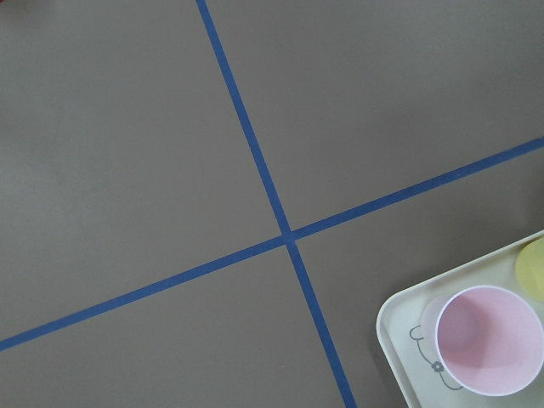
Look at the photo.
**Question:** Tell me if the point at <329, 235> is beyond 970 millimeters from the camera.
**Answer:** Nope.

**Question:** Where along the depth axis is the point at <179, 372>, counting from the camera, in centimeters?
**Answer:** That's 38.5 centimeters.

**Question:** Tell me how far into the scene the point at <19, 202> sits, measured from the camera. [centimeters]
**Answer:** About 43.4 centimeters.

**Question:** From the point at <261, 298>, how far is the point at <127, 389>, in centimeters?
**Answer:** approx 15.8 centimeters

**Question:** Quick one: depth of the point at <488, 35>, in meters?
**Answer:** Maybe 0.415 meters.

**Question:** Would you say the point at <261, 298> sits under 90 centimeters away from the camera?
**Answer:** Yep.

